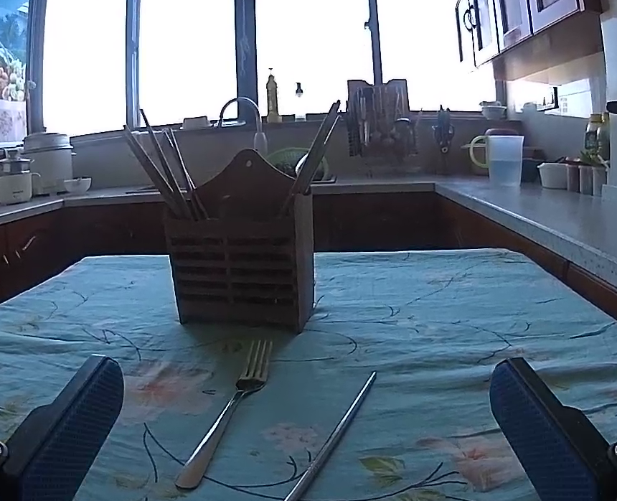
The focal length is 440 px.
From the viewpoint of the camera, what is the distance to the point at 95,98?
6.874 ft

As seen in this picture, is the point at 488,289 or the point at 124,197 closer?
the point at 488,289

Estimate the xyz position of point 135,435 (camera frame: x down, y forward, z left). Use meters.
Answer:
(0.121, 0.254, 0.112)

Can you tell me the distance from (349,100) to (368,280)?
1439 millimetres

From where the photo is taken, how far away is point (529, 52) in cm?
130.2

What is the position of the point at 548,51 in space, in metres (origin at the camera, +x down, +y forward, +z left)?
(-0.669, 1.236, -0.826)

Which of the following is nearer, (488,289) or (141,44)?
(488,289)

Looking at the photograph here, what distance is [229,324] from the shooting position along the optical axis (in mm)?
441

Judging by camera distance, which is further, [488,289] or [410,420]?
[488,289]

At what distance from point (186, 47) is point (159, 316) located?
6.501ft

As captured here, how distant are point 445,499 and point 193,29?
90.59 inches

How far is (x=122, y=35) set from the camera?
200.4 cm

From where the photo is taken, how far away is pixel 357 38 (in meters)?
2.00

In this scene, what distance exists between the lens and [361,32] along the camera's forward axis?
1.99 m

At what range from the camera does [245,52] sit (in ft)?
6.63

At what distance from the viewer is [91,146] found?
205.2 centimetres

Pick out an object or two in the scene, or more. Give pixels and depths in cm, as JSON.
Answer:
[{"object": "silver metal fork", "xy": [227, 413], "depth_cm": 28.5}]

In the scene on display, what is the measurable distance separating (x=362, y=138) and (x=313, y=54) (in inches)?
22.02
